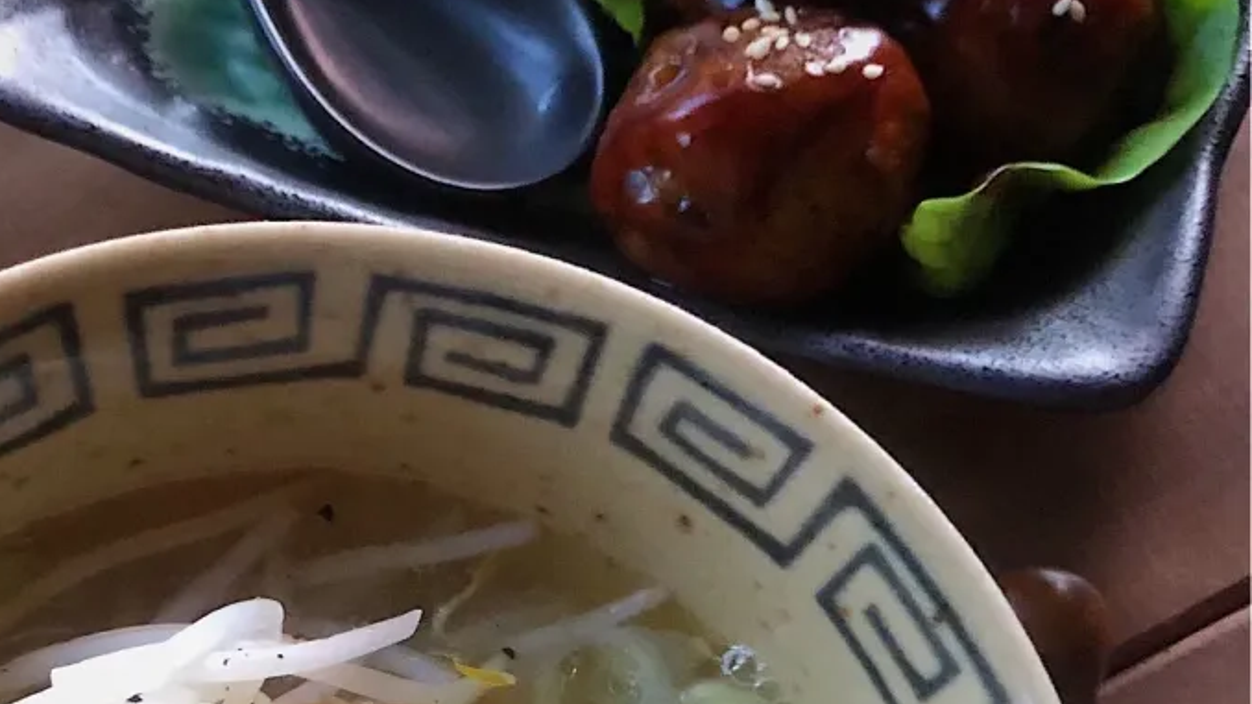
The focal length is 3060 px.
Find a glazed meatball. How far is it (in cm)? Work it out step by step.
Location: (761, 156)
Edge pixels: (606, 217), (920, 89)
Size in the image = √((920 − 606)² + (217 − 89)²) = 339 px
Real size ≈ 4.4 cm
Distance from the camera = focal length × real size / size in the image = 3060 × 4.4 / 339 = 39.7 cm
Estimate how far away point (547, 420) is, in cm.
35.7
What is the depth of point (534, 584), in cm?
38.0
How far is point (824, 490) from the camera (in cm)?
33.9
